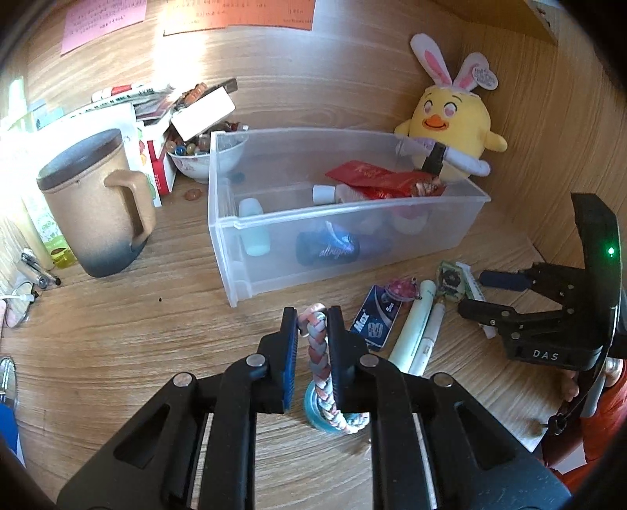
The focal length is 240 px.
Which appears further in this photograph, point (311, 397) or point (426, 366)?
point (426, 366)

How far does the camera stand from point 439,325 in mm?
165

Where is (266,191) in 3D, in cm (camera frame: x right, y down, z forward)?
(-5.6, -7.5, 27.7)

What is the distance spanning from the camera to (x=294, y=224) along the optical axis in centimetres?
13.5

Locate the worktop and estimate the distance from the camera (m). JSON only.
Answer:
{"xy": [157, 334], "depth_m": 0.143}

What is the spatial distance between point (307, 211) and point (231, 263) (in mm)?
56

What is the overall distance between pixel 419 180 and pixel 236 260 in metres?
0.17

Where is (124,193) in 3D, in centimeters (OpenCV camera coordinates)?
(-14.9, -4.8, 14.2)

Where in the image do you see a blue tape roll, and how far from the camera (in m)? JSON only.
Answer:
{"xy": [316, 412], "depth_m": 0.110}

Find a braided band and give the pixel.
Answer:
(318, 353)

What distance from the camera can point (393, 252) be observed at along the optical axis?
0.20 m

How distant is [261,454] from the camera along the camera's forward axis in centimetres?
10.0

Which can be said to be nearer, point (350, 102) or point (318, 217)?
point (318, 217)

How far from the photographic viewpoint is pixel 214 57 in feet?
0.74

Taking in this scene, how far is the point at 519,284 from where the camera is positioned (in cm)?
17.3

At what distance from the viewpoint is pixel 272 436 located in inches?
4.31

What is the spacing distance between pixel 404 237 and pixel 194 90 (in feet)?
0.88

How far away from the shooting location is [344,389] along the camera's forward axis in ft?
0.22

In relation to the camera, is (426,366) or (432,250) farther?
(432,250)
